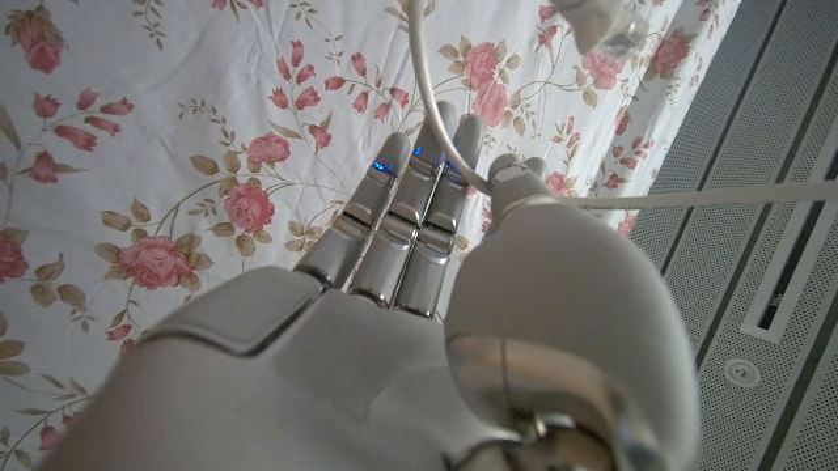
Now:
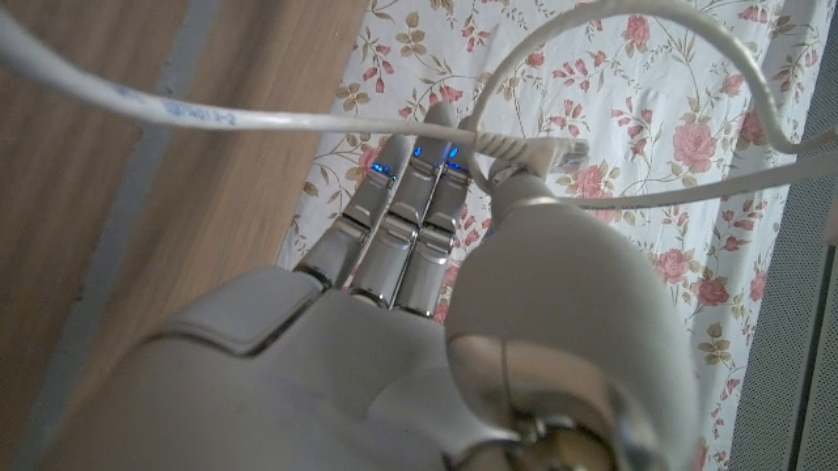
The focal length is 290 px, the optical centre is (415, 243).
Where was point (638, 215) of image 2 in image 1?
[529, 124]
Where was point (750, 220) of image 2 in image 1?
[635, 158]
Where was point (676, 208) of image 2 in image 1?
[569, 126]
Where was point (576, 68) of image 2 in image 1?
out of view
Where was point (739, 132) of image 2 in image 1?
[650, 58]
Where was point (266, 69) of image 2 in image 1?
out of view
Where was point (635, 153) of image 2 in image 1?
[541, 45]
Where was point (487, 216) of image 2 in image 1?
[336, 74]
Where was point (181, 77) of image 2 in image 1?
out of view
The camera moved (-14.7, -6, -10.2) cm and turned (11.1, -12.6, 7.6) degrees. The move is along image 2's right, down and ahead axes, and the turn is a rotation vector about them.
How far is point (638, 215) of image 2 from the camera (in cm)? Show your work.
In image 1: (529, 124)
Lens distortion: small, but non-square pixels can throw off triangulation
Depth by eye ≈ 50.1 cm
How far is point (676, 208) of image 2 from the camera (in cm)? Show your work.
In image 1: (569, 126)
Lens distortion: small, but non-square pixels can throw off triangulation
Depth by eye ≈ 50.5 cm
